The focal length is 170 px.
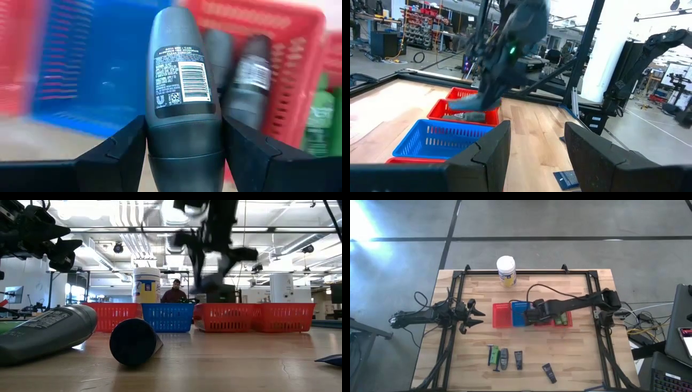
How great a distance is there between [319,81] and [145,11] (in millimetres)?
188

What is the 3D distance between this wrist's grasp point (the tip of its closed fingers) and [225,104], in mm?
60

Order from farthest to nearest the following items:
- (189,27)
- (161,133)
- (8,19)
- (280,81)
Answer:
(8,19) → (280,81) → (189,27) → (161,133)

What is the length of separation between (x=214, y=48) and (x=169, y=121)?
3.91 inches

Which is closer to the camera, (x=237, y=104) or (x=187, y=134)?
(x=187, y=134)

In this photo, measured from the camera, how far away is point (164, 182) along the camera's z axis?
8.3cm

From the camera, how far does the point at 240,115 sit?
5.79 inches

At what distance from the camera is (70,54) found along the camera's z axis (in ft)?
0.608

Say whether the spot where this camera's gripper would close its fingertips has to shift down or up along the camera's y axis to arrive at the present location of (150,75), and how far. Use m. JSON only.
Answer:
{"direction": "up", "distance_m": 0.029}

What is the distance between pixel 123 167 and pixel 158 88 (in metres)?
0.042

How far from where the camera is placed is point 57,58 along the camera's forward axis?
0.561ft

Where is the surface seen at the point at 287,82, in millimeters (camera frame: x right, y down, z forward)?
(103, -11, 151)

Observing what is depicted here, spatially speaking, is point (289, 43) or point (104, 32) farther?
point (104, 32)

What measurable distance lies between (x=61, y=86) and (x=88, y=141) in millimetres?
73

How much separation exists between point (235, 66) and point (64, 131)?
21.1 centimetres

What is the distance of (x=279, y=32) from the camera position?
6.22 inches

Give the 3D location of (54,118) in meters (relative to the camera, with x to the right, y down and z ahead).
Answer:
(-0.105, 0.021, 0.158)

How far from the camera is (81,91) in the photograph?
205mm

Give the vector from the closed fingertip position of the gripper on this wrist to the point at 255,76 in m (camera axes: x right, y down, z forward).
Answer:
(0.066, -0.035, 0.046)

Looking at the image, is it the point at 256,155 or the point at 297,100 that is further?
the point at 297,100

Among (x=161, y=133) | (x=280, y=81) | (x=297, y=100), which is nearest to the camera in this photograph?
(x=161, y=133)

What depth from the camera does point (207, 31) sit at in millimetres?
161

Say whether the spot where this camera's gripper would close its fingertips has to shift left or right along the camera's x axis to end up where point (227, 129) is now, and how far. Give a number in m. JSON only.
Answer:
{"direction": "right", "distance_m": 0.020}

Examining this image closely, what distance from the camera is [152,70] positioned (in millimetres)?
95

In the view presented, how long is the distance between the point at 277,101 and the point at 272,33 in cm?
6.4

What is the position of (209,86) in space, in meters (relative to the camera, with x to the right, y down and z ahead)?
(0.021, -0.005, 0.092)

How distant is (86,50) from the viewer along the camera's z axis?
0.664ft
